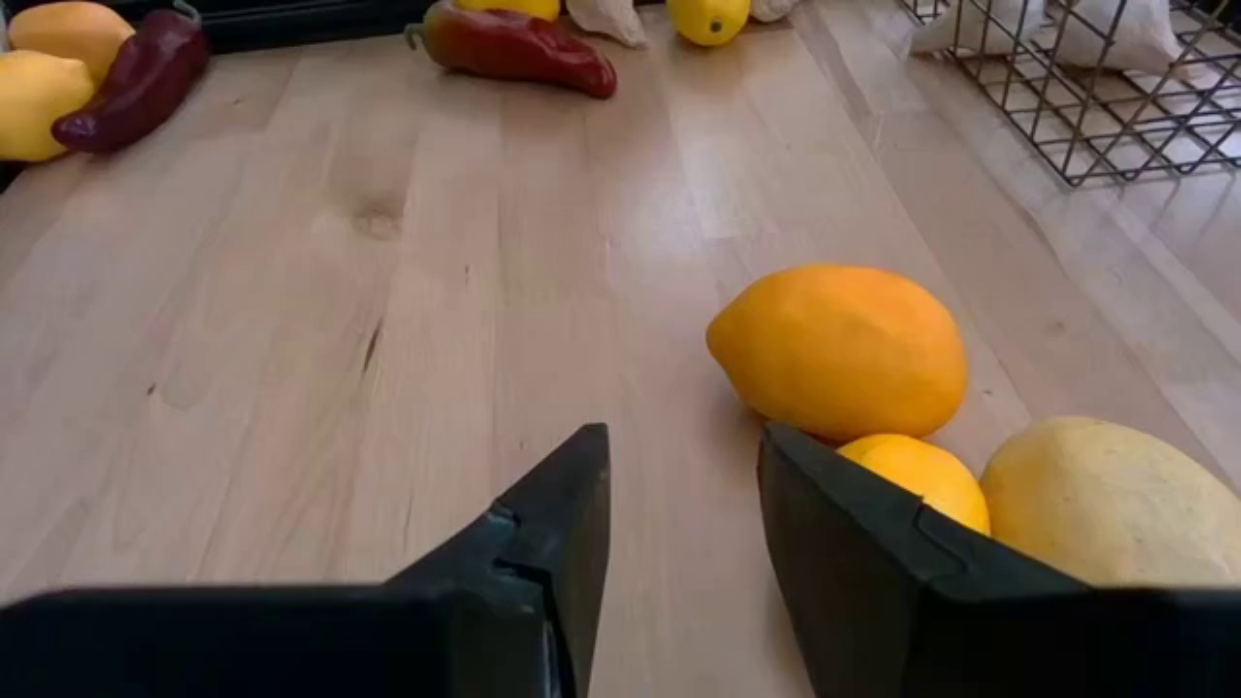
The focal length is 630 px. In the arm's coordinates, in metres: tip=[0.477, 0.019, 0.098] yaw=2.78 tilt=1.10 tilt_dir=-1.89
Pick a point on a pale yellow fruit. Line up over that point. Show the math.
Pale yellow fruit: pixel (1106, 493)
Going straight down, the gripper lands at: (681, 635)
Offset right in the image ≈ 0.102 m
Offset up in the image ≈ 0.014 m
Image right, in the arm's axes = (cos(yaw), sin(yaw)) = (cos(2.78), sin(2.78)) = (-0.935, 0.354)
Image up, in the arm's axes = (-sin(yaw), cos(yaw)) = (-0.354, -0.935)
Move = offset right × image right + offset up × image up = 0.102 × (-0.935, 0.354) + 0.014 × (-0.354, -0.935) = (-0.100, 0.023) m
Target = tip + move = (0.477, 0.019) + (-0.100, 0.023) = (0.377, 0.042) m
Distance to move = √((-0.100)² + 0.023²) = 0.103 m
Lined up before the move (within 0.02 m)? 0.103 ≥ 0.02, so no
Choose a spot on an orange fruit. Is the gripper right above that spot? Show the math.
Orange fruit: pixel (838, 349)
Going straight down, the gripper lands at: (681, 635)
Offset right in the image ≈ 0.050 m
Offset up in the image ≈ 0.063 m
Image right, in the arm's axes = (cos(yaw), sin(yaw)) = (cos(2.78), sin(2.78)) = (-0.935, 0.354)
Image up, in the arm's axes = (-sin(yaw), cos(yaw)) = (-0.354, -0.935)
Move = offset right × image right + offset up × image up = 0.050 × (-0.935, 0.354) + 0.063 × (-0.354, -0.935) = (-0.069, -0.041) m
Target = tip + move = (0.477, 0.019) + (-0.069, -0.041) = (0.408, -0.022) m
Distance to move = √((-0.069)² + (-0.041)²) = 0.080 m
Lined up (within 0.02 m)? 0.080 ≥ 0.02, so no
